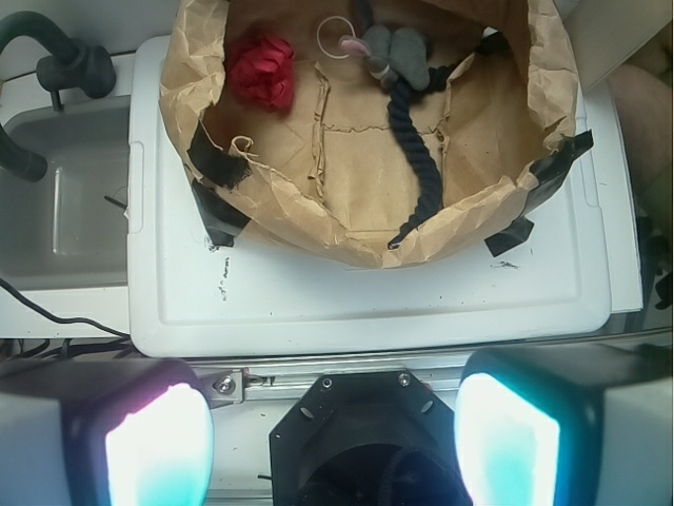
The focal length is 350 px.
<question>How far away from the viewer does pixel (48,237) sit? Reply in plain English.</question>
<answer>Pixel (48,237) sits 37.2 cm from the camera.</answer>
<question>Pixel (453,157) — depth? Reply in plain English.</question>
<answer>In this image, the depth of pixel (453,157) is roughly 29.1 cm.</answer>
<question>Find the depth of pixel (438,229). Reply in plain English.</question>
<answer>Along the camera's viewing axis, pixel (438,229) is 16.7 cm out.</answer>
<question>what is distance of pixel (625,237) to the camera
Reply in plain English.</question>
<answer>The distance between the lens and pixel (625,237) is 29.0 cm.</answer>
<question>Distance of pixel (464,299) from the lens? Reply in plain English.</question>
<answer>Pixel (464,299) has a depth from the camera of 28.4 cm.</answer>
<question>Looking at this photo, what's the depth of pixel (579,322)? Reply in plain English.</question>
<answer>The camera sees pixel (579,322) at a depth of 28.1 cm.</answer>
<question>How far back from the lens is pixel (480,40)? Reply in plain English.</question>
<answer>The camera sees pixel (480,40) at a depth of 28.7 cm.</answer>
